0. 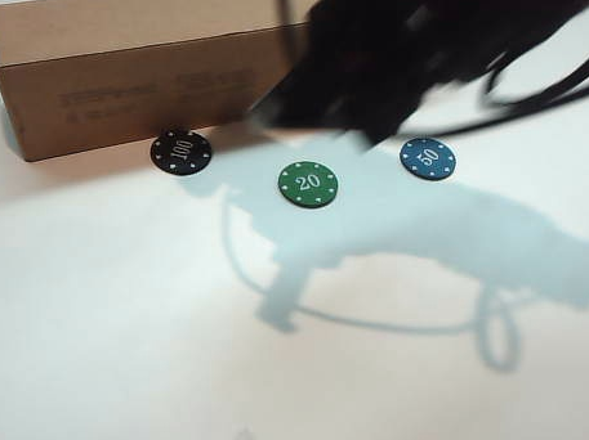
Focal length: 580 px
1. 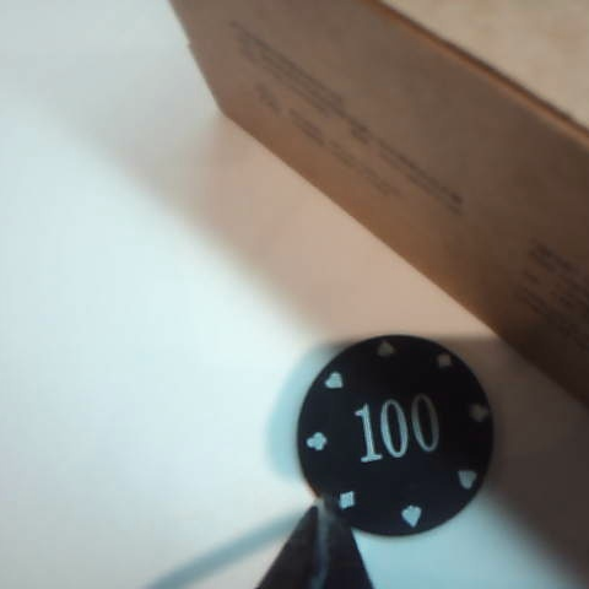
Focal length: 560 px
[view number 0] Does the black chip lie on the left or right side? left
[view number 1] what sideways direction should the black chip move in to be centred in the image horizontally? left
